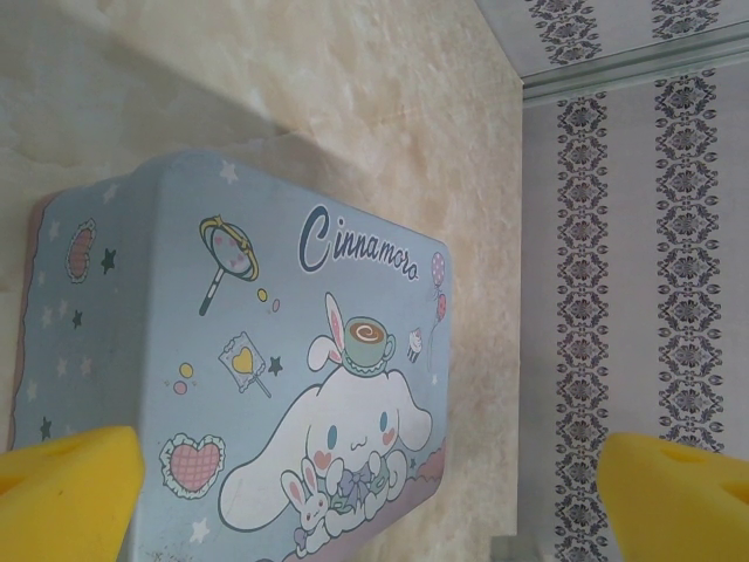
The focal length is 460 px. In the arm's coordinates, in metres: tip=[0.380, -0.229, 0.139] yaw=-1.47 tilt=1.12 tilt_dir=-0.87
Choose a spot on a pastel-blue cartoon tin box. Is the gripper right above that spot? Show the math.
Pastel-blue cartoon tin box: pixel (270, 353)
Going straight down, the gripper lands at: (212, 424)
Gap right in the picture ≈ 0.020 m
Gap up in the picture ≈ 0.017 m
Picture right, in the arm's axes = (cos(yaw), sin(yaw)) = (cos(-1.47), sin(-1.47)) = (0.101, -0.995)
Picture up, in the arm's axes = (-sin(yaw), cos(yaw)) = (0.995, 0.101)
Move = gap right × picture right + gap up × picture up = 0.020 × (0.101, -0.995) + 0.017 × (0.995, 0.101) = (0.019, -0.018) m
New position = tip + move = (0.380, -0.229) + (0.019, -0.018) = (0.399, -0.247) m
Distance to move = √(0.019² + (-0.018)²) = 0.026 m
Lined up (within 0.02 m)? 0.026 ≥ 0.02, so no
